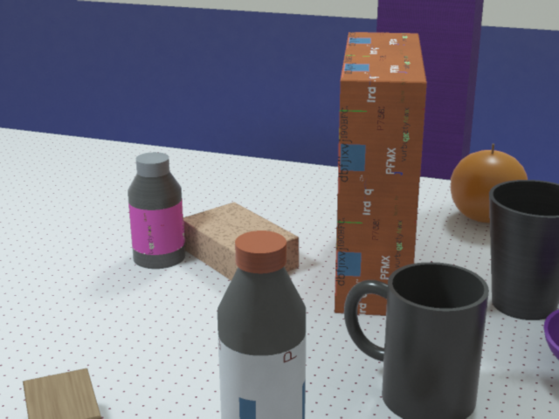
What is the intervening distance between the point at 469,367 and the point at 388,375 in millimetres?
56

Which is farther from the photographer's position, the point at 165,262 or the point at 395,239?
the point at 165,262

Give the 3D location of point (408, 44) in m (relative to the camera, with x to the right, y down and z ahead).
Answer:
(0.111, -0.142, 0.726)

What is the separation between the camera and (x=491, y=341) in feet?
2.19

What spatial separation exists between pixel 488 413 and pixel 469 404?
1.9 centimetres

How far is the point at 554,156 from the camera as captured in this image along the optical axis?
9.294 ft

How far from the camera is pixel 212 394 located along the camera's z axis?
1.989 feet

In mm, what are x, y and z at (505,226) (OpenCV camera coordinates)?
(179, 13, 668)

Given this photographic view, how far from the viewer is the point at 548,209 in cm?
71.4

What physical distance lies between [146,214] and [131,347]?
14.2 centimetres

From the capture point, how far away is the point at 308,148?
2.91 metres

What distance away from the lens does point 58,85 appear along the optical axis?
364.4 cm

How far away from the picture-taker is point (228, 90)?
3.57 meters

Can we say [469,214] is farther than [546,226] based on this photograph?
Yes

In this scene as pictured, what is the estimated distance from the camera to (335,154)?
2864 millimetres

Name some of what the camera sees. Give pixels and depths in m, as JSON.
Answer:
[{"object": "mug", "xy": [426, 339], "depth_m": 0.547}, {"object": "bottle", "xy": [155, 214], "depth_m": 0.758}]

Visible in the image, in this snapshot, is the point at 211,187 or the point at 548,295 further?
the point at 211,187

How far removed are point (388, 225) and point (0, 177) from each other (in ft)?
1.72
